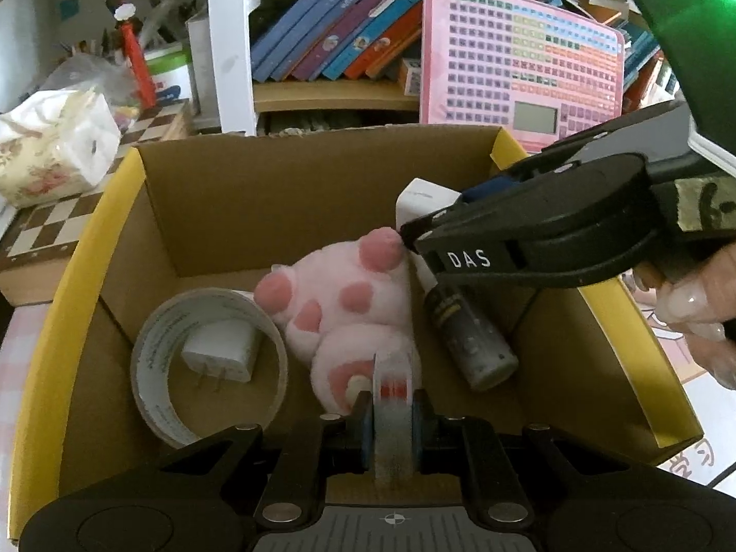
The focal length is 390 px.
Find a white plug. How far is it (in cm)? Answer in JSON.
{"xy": [220, 351], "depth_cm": 20.2}
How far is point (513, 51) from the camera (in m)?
0.389
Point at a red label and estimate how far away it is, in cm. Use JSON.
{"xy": [391, 405], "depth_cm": 12.3}
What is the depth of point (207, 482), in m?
0.064
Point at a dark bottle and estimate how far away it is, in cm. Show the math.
Pixel: (470, 343)
Edge pixels: (439, 331), (478, 306)
Size in pixels = √((478 - 439)² + (331 - 306)²) = 46 px
True size ≈ 2.9 cm
Distance = focal length · true size / size in pixels = 390 · 2.9 / 46 = 24.6 cm
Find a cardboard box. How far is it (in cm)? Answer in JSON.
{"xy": [272, 209], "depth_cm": 23.7}
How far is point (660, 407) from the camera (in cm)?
12.1
